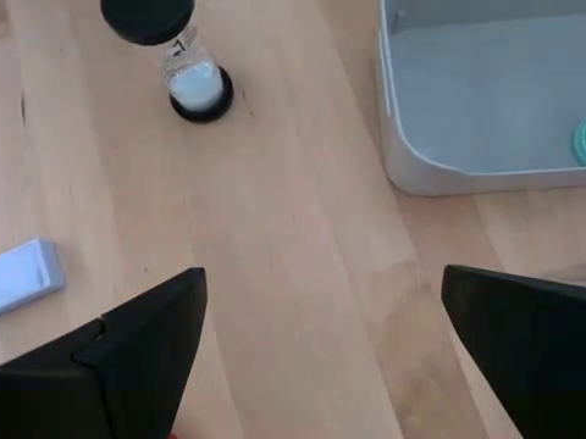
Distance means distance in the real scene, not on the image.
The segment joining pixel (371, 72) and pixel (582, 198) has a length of 164 mm.
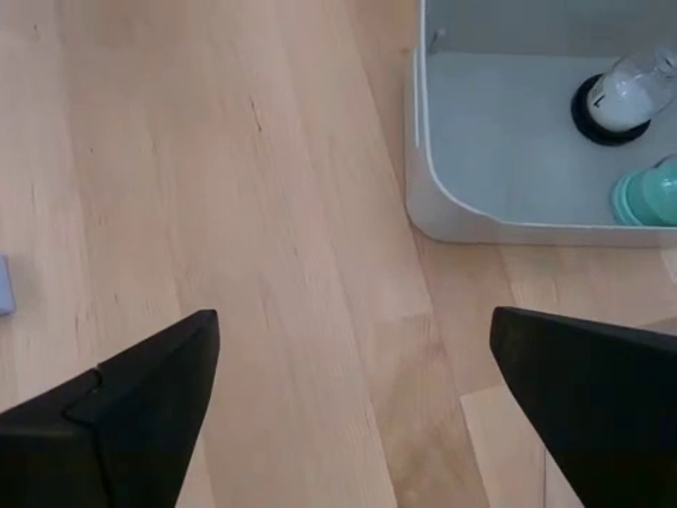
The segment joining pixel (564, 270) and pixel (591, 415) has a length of 217 mm.
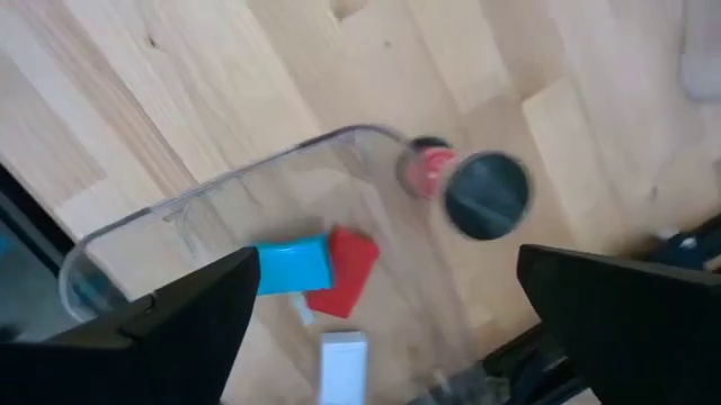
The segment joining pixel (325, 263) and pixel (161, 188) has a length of 125 mm.
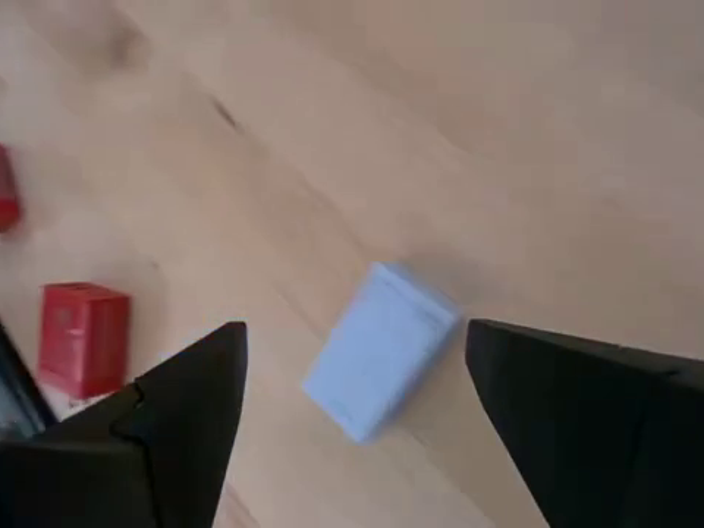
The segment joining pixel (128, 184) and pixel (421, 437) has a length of 202 mm.
